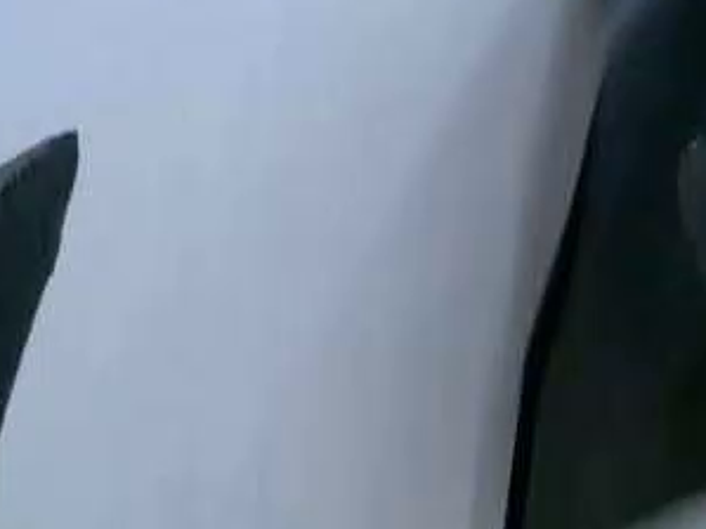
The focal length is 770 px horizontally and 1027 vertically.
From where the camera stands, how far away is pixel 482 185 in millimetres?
402

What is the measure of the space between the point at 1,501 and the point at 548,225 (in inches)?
13.43

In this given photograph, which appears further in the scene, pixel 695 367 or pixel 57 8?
pixel 695 367

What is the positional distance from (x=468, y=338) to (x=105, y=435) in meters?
0.214

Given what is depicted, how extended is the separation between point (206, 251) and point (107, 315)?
62mm

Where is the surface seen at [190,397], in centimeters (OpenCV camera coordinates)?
(-9.3, 5.7, 44.1)

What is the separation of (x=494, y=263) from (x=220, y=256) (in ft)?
0.487

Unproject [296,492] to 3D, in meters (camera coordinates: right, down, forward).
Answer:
(-0.034, 0.103, 0.479)

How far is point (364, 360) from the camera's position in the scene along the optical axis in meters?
0.442

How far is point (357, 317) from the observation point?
0.429m

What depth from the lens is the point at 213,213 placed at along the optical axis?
39.2 centimetres

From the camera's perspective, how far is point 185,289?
41.0cm

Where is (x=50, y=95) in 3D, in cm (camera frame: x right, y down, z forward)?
(-14.4, -6.0, 35.6)

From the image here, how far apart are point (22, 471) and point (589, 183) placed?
0.339m

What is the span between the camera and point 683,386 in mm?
426

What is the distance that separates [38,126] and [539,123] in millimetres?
249

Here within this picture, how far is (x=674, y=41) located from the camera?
314 mm

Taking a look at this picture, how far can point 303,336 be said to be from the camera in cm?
43.1

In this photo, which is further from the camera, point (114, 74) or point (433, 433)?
point (433, 433)

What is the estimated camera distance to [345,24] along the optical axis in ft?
1.169

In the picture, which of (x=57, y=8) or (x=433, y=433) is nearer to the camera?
(x=57, y=8)
